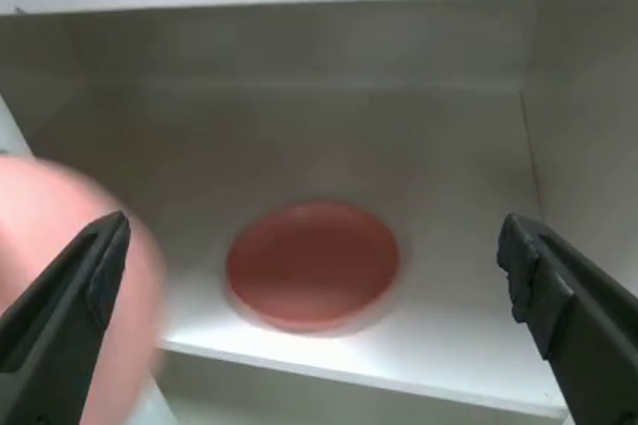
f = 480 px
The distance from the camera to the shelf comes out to 37cm.
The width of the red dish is 16cm.
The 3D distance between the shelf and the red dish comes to 15cm.
